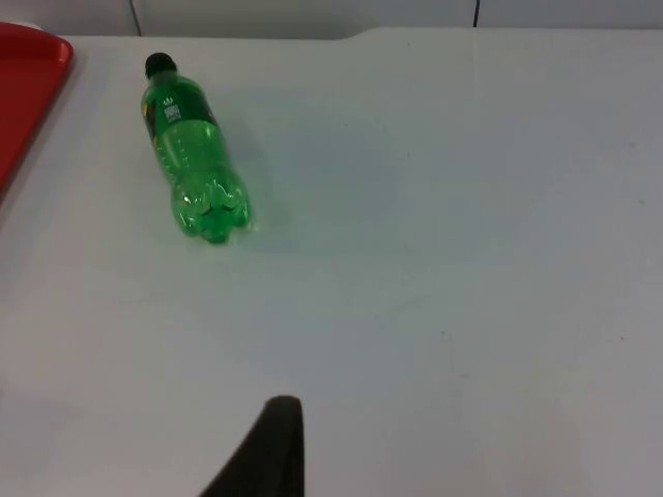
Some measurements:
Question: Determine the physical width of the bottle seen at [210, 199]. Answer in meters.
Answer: 0.058 m

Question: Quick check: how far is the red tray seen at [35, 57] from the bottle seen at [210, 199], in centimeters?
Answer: 35.7 cm

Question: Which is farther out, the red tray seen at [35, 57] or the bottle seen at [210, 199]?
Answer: the red tray

